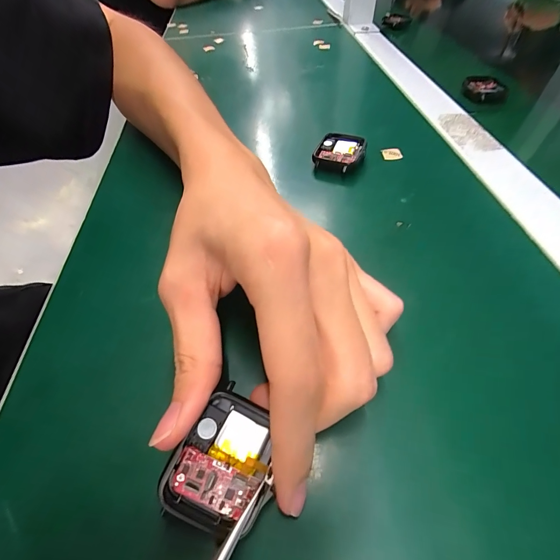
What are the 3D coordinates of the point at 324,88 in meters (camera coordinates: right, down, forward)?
(0.102, -0.440, 0.691)

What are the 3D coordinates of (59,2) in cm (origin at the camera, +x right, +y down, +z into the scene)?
(-16.3, -20.5, 22.3)

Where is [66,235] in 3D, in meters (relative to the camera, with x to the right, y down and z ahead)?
(-1.036, -0.218, 1.464)

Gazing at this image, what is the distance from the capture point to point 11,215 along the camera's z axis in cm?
137.9

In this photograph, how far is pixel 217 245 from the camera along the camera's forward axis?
0.12 metres

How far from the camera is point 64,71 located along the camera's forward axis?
0.757 feet

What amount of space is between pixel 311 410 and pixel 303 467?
22 millimetres

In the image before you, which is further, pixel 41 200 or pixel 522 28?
pixel 41 200

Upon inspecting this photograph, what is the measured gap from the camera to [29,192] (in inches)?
54.40

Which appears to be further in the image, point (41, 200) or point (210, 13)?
point (41, 200)

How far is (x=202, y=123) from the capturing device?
0.618ft

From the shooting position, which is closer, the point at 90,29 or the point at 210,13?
the point at 90,29

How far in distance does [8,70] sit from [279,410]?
275mm

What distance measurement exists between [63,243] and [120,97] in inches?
59.09

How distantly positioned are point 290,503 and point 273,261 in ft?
0.28

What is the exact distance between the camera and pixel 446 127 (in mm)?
277

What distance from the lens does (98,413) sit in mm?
150

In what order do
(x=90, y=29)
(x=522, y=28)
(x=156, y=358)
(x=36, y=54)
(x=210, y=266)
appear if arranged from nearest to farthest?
(x=210, y=266) < (x=156, y=358) < (x=36, y=54) < (x=90, y=29) < (x=522, y=28)

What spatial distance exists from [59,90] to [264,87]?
35.88 inches

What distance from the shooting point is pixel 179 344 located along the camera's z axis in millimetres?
120

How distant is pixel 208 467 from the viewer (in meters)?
0.11

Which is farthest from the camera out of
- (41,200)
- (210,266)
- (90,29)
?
(41,200)

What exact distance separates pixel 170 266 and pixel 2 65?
201mm
